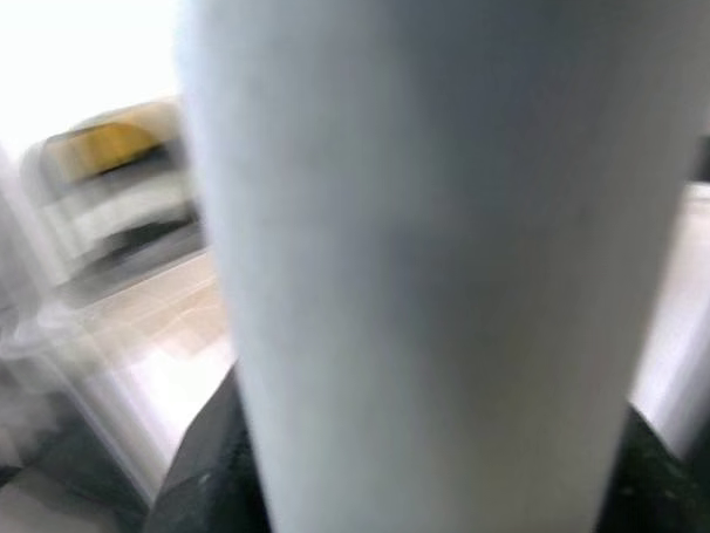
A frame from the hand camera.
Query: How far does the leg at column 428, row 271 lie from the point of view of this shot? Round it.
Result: 4 cm
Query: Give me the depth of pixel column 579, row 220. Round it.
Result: 4 cm
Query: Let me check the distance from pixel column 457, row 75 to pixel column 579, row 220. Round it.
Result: 2 cm
